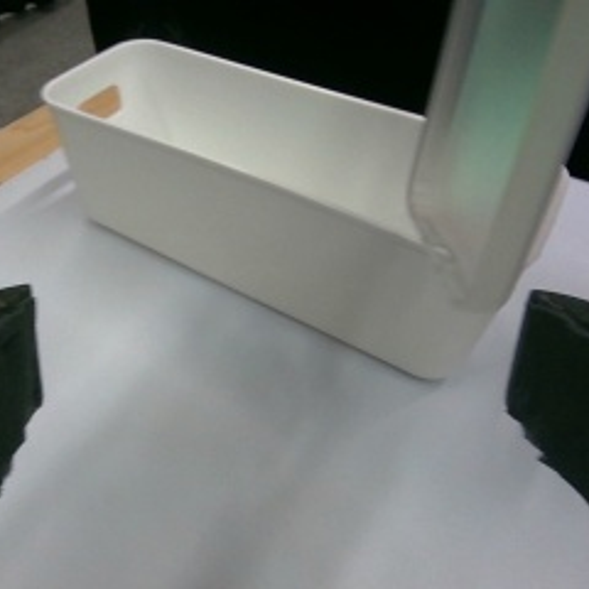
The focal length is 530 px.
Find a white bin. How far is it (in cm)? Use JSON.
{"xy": [278, 236], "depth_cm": 26.8}
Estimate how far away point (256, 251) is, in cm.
28.6
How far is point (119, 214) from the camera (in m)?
0.343
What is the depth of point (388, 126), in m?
0.294
